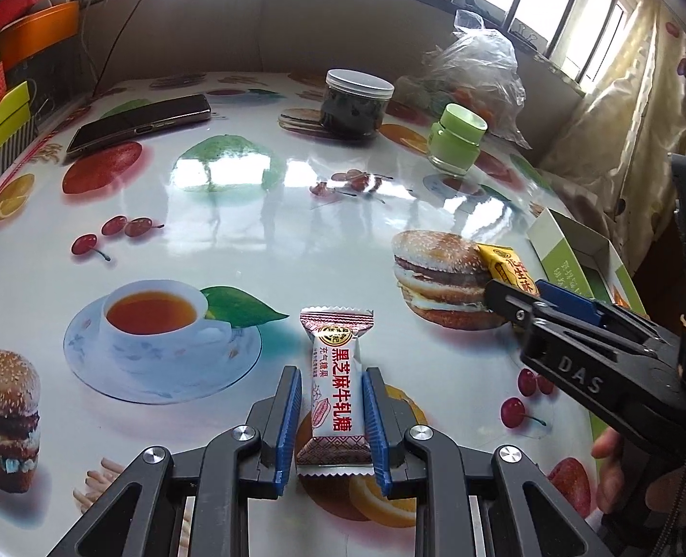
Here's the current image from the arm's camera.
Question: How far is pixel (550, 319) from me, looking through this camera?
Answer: Pixel (550, 319) sits about 10.7cm away.

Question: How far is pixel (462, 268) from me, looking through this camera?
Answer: Pixel (462, 268) sits about 19.8cm away.

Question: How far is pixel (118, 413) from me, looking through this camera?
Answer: Pixel (118, 413) sits about 9.3cm away.

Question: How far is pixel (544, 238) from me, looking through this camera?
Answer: Pixel (544, 238) sits about 22.5cm away.

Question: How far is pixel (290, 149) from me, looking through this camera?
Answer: Pixel (290, 149) sits about 24.1cm away.

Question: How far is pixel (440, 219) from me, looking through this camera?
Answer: Pixel (440, 219) sits about 22.6cm away.

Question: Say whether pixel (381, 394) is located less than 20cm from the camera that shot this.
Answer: yes

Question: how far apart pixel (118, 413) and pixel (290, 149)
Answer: Roughly 23.2cm in a straight line.

